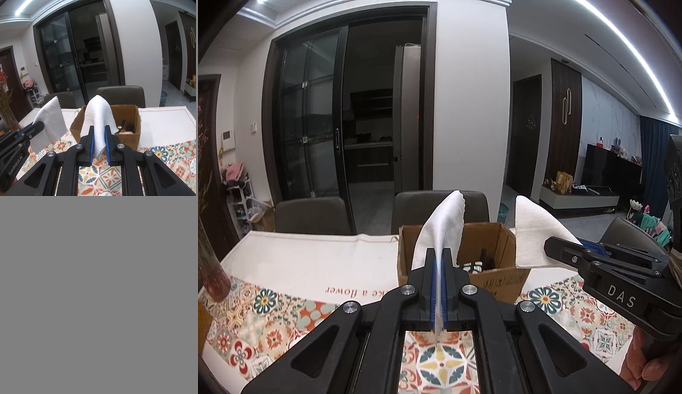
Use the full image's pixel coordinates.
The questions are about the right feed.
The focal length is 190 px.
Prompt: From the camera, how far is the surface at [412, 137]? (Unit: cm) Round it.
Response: 144 cm.

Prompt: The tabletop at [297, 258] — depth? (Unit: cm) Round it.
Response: I'd estimate 46 cm.

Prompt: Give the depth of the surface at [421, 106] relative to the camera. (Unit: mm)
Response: It's 1222 mm away.

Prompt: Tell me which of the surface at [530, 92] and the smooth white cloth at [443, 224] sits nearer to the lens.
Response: The smooth white cloth at [443, 224] is in front.

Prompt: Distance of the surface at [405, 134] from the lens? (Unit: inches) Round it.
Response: That's 57 in.

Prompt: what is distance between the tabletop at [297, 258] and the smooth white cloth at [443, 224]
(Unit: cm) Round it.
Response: It's about 59 cm.

